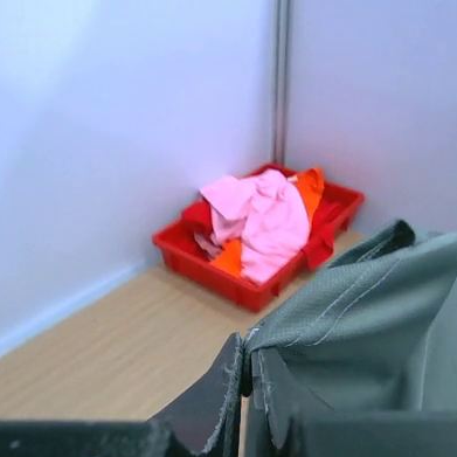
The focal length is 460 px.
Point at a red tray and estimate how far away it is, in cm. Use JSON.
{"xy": [182, 254], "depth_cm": 93.3}
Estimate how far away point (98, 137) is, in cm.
81.7
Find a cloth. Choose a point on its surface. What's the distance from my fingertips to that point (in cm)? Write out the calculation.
Where the fingertips would meet: at (250, 339), depth ≈ 14.9 cm
Cloth: at (257, 210), depth ≈ 99.4 cm
Ahead = object depth − fingertip depth = 99.4 − 14.9 = 84.5 cm
Right of the fingertips ≈ -0.3 cm
Down from the fingertips ≈ -17.4 cm
Distance = √(ahead² + right² + down²) = √(84.5² + (-0.3)² + (-17.4)²) = 86.3 cm
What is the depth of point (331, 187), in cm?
113.2
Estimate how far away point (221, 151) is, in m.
1.068
